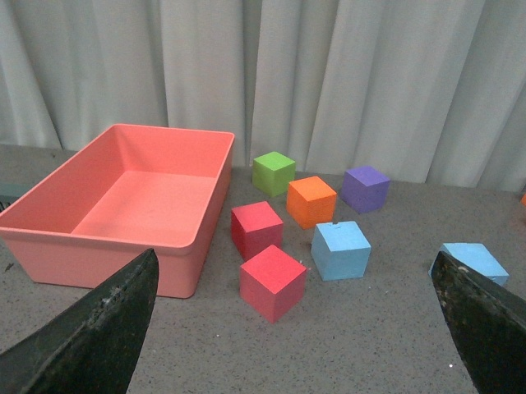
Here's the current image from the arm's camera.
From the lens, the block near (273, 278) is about 39.0 cm away.
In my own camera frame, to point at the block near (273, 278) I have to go down.
